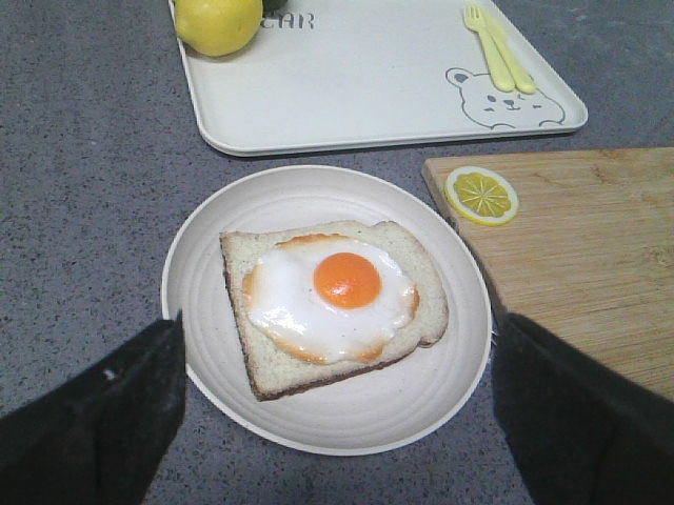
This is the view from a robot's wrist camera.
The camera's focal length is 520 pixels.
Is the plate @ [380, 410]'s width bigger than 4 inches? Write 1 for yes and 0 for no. 1
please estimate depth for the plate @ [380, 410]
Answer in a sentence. The plate @ [380, 410] sits 11.6 inches from the camera.
